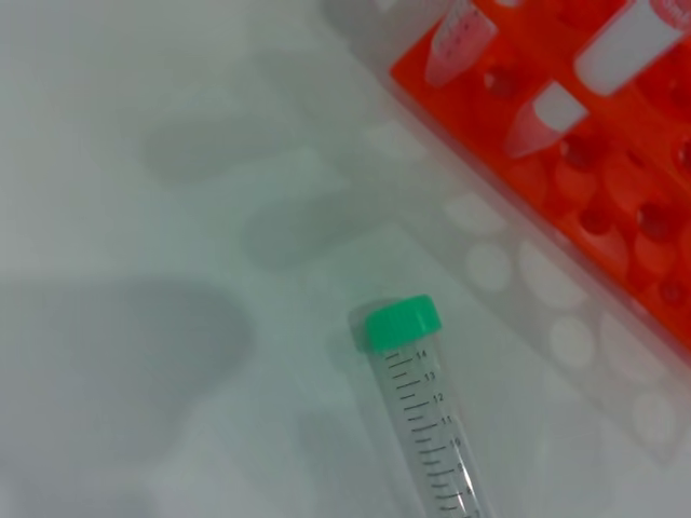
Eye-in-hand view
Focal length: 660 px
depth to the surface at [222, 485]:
0.17 metres
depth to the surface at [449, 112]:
0.22 metres
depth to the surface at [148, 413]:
0.17 metres
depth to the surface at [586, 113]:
0.18 metres
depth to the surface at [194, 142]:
0.20 metres
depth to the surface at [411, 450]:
0.19 metres
